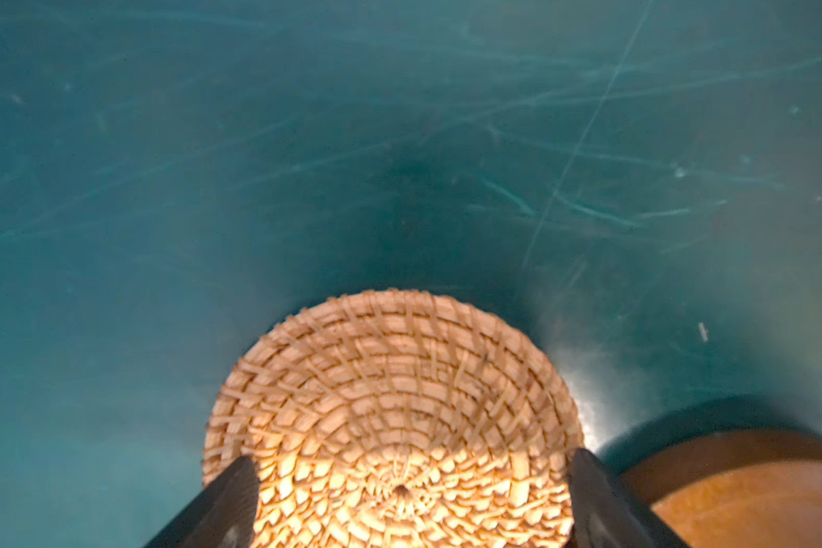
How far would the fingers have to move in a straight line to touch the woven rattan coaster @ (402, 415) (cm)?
About 1.4 centimetres.
